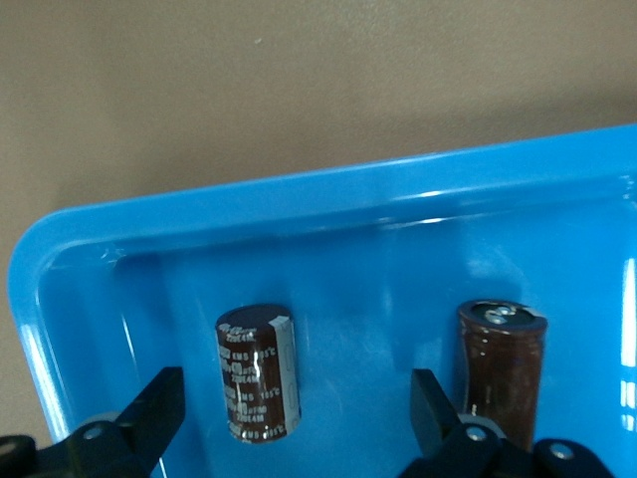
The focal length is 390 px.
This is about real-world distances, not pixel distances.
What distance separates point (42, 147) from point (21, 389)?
4.88 inches

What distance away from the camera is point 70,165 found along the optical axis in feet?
0.544

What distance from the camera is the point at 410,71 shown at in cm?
14.1

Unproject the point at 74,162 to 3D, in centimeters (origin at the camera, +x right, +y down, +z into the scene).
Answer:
(-10.7, -3.5, 16.5)

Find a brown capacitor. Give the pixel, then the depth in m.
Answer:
[257, 372], 0.142 m

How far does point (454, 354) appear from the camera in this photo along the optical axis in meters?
0.159

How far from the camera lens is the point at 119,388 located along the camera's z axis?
0.568 ft

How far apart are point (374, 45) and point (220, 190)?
0.254 feet

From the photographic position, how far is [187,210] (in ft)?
0.422

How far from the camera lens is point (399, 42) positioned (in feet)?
0.456

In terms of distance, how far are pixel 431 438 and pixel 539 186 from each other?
3.35 inches

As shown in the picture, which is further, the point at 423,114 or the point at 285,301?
the point at 285,301

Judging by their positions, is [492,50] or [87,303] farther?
[87,303]

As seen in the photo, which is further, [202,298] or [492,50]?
[202,298]

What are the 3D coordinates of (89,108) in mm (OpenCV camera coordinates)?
(-97, -56, 159)

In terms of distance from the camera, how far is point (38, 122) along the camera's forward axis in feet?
0.536

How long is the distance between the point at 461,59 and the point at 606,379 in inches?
5.42

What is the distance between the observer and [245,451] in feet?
0.602
